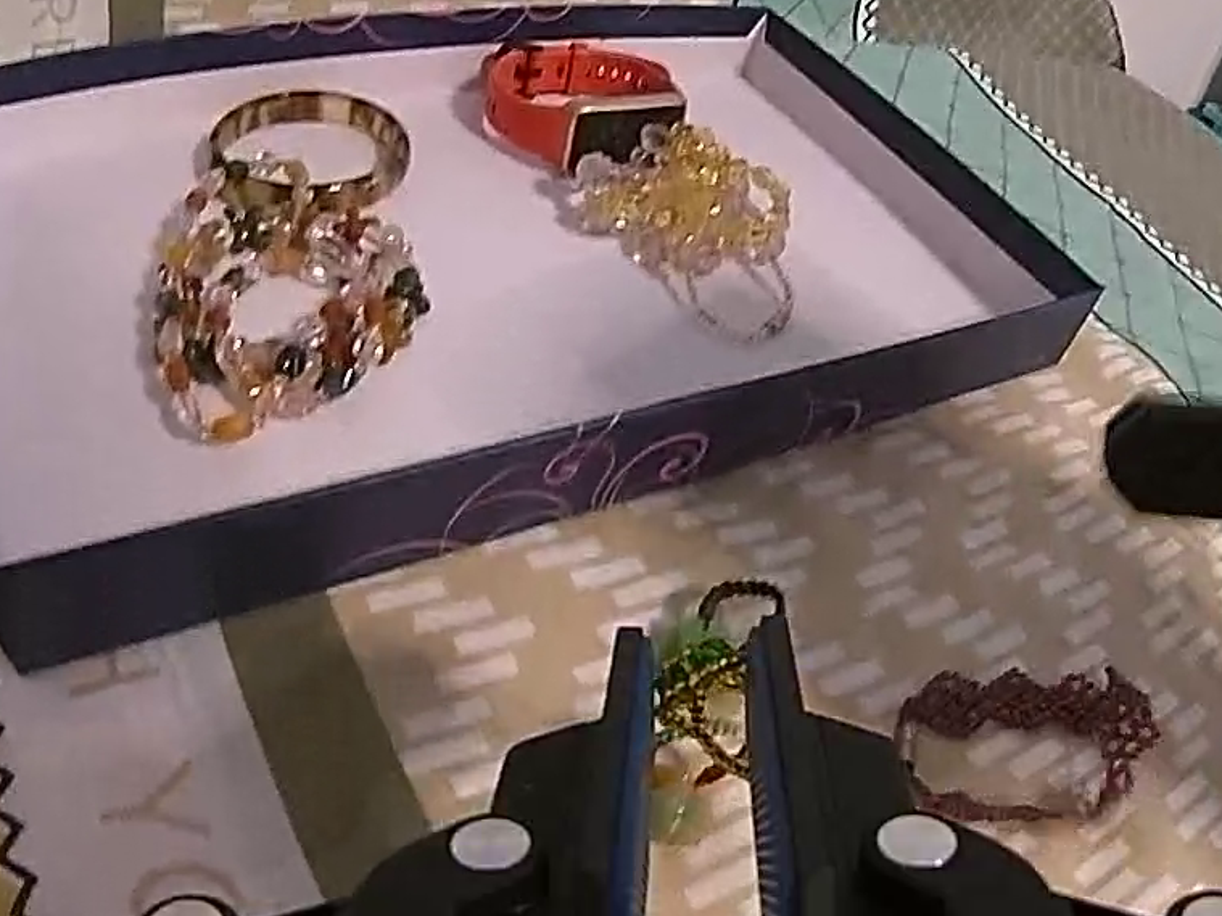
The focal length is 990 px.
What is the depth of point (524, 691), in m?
0.178
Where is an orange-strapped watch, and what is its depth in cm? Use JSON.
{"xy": [567, 124], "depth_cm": 28.8}
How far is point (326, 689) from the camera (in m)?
0.167
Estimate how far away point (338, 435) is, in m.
0.207
